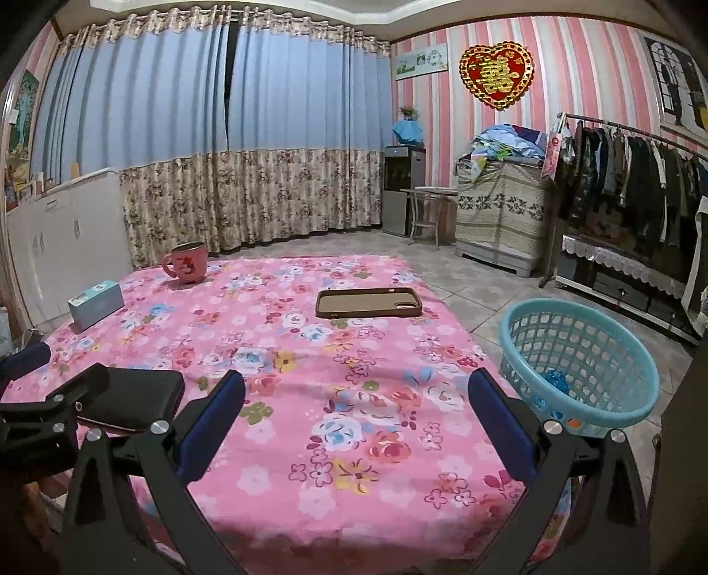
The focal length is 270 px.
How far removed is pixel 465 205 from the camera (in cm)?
206.8

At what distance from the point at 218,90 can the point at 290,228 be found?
159.3cm

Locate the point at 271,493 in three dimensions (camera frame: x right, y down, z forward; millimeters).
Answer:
(-55, 134, 136)

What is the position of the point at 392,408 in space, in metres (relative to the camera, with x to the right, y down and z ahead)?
(0.031, 0.098, 0.211)

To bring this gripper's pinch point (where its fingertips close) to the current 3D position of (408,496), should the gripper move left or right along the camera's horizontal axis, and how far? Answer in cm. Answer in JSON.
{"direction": "right", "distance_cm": 3.4}

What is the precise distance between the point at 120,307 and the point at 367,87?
10.686 feet

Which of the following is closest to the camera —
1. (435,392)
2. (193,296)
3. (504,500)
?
(504,500)

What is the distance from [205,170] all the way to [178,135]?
433 millimetres

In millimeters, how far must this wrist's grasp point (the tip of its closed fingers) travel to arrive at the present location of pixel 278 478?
108

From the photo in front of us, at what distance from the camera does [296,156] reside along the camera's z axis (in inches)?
95.12

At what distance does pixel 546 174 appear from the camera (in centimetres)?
140.3

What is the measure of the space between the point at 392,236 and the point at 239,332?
2720mm

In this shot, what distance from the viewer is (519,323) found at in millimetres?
333

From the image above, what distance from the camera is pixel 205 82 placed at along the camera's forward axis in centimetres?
158.7

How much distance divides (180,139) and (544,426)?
2587mm

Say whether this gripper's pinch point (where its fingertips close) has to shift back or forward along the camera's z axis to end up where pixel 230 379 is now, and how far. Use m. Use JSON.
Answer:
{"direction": "back", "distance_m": 0.033}

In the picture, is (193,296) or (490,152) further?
(490,152)

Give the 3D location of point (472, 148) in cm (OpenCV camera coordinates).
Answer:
(99.1, -119.5, 192.7)

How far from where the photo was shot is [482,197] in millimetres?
1917

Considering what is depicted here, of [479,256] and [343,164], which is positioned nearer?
[479,256]

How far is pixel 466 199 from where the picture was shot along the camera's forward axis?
6.698 ft

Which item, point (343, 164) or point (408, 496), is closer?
point (408, 496)

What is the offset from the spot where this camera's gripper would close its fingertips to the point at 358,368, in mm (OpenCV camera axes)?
(2, 37, 120)

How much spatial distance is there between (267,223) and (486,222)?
1.965 metres

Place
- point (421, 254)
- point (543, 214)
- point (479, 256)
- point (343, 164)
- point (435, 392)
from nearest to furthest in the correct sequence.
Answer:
1. point (435, 392)
2. point (543, 214)
3. point (479, 256)
4. point (421, 254)
5. point (343, 164)

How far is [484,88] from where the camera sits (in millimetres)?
1891

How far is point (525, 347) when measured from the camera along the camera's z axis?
0.359 m
